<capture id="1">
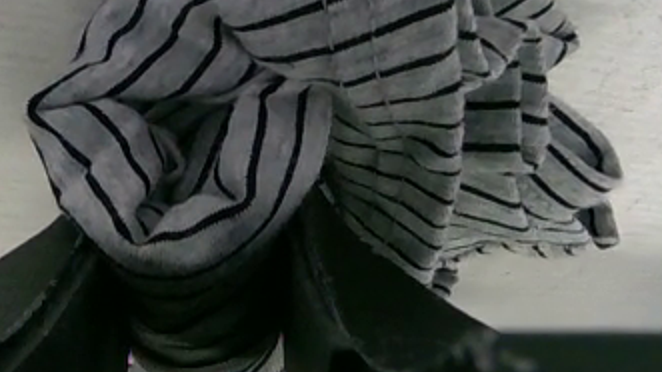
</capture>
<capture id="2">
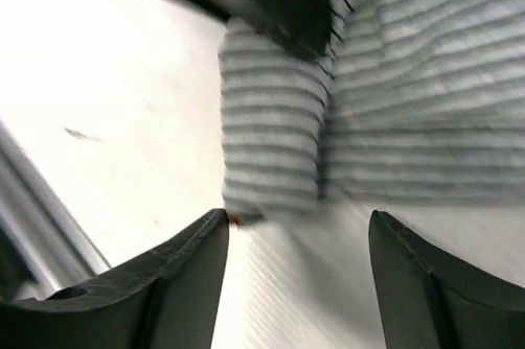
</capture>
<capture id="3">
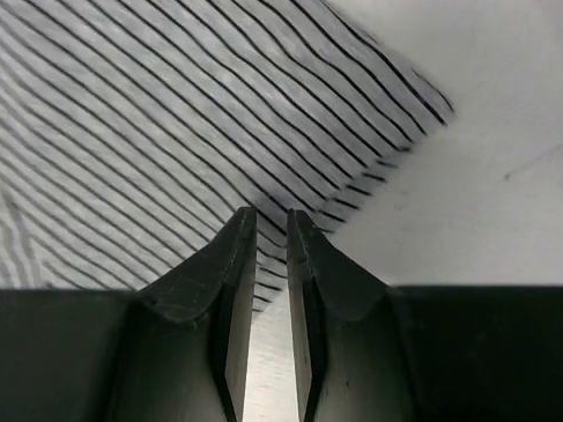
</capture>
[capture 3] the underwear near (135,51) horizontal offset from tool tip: Left 1.7 in
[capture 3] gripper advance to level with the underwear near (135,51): 1.7 in
